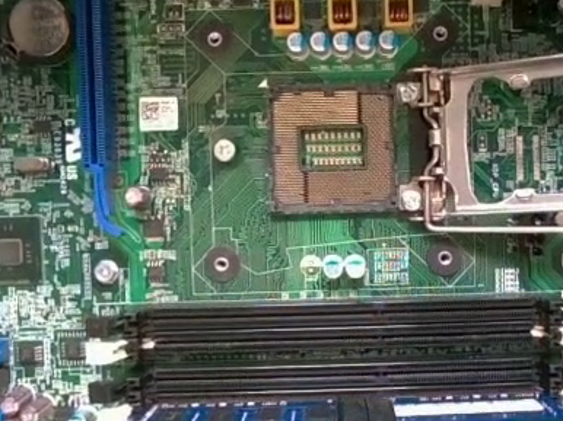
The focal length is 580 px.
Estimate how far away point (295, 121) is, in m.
0.19
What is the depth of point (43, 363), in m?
0.20
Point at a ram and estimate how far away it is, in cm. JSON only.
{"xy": [238, 420], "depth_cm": 17.6}
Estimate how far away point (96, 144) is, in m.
0.18
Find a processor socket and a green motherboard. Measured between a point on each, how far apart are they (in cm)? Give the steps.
Processor socket: at (324, 147), depth ≈ 19.3 cm
Green motherboard: at (223, 233), depth ≈ 19.5 cm
Difference in the image plane ≈ 4.5 cm
Depth difference = 19.5 - 19.3 = 0.2 cm
Straight-line distance = √(difference in the image plane² + depth difference²) = √(4.5² + 0.2²) = 4.5 cm
